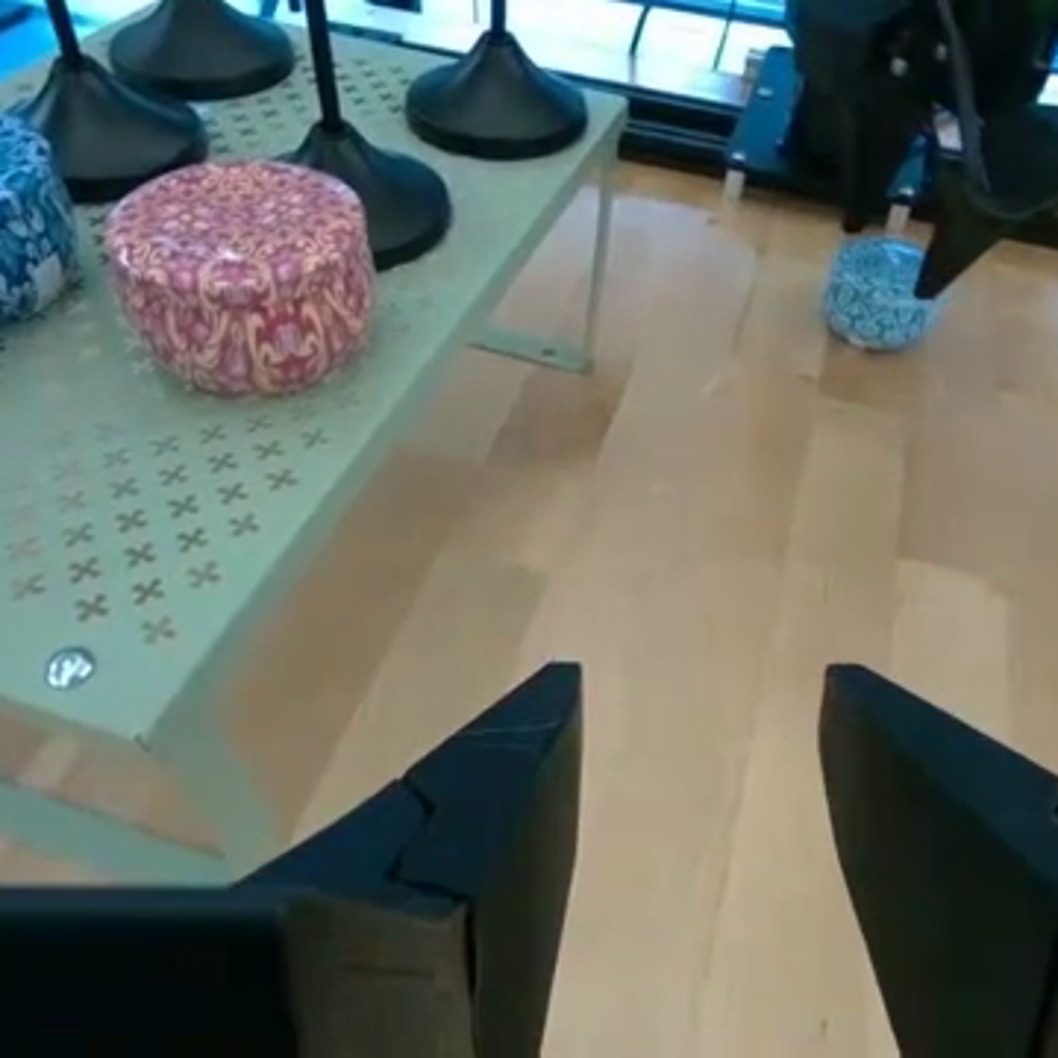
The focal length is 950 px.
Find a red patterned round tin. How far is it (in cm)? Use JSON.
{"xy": [239, 260], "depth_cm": 21.9}
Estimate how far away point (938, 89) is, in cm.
44.1
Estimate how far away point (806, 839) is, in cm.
32.5
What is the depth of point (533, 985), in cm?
7.9
